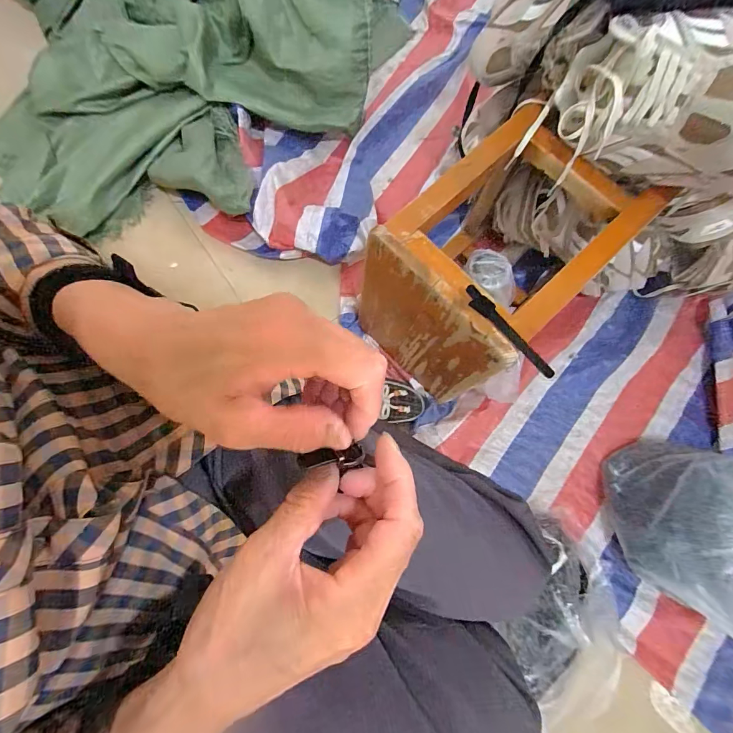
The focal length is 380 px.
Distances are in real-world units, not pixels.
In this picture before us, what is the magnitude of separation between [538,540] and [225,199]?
73.5cm

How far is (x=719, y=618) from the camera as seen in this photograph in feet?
1.751

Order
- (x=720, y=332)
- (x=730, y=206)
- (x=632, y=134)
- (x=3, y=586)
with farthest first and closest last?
(x=720, y=332)
(x=730, y=206)
(x=632, y=134)
(x=3, y=586)

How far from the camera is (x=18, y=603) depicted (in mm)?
149

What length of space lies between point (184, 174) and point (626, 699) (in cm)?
120.9

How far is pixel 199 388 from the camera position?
16.5 cm

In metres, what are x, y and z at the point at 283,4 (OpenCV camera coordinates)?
(-0.152, -0.660, 0.692)

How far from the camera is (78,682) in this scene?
8.80 inches

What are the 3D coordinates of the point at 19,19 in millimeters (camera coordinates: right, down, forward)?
(-978, -978, 1072)

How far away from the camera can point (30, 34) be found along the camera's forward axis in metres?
1.093

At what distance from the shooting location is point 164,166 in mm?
753

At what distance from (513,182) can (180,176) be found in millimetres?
630

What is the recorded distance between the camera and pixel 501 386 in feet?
1.888

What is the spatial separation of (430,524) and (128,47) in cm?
105.9

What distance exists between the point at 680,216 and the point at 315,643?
0.759 metres

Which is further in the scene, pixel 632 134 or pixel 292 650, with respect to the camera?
pixel 632 134

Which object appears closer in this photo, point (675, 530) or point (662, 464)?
point (675, 530)

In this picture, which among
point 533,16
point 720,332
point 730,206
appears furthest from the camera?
point 720,332

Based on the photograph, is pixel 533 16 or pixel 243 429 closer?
pixel 243 429

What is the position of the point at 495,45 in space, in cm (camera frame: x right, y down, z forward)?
(18.3, -45.6, 54.0)

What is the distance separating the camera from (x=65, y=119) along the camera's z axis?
79.6 centimetres

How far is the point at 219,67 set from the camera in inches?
31.80

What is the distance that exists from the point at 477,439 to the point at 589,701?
0.379 m
